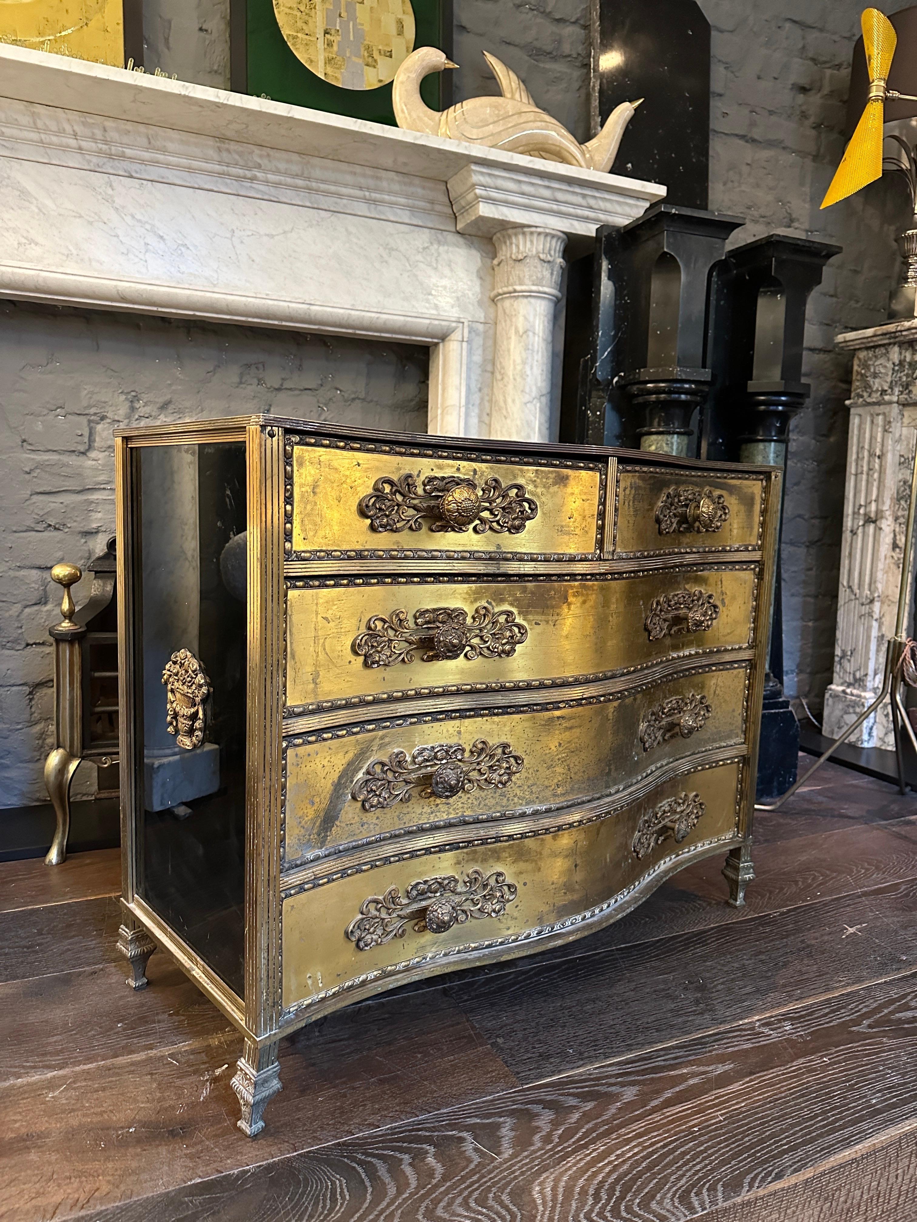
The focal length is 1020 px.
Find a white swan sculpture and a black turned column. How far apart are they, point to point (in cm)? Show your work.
White swan sculpture: at (502, 118), depth ≈ 183.3 cm
Black turned column: at (764, 421), depth ≈ 209.7 cm
Difference across the image ≈ 74.0 cm
Depth difference = 209.7 − 183.3 = 26.4 cm
Straight-line distance = √(difference across the image² + depth difference²) = √(74.0² + 26.4²) = 78.6 cm
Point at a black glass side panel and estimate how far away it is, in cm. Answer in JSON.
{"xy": [196, 697], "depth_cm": 119.7}
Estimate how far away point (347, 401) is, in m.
1.993
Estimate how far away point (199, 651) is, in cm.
120.1
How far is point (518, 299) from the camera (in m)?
1.932
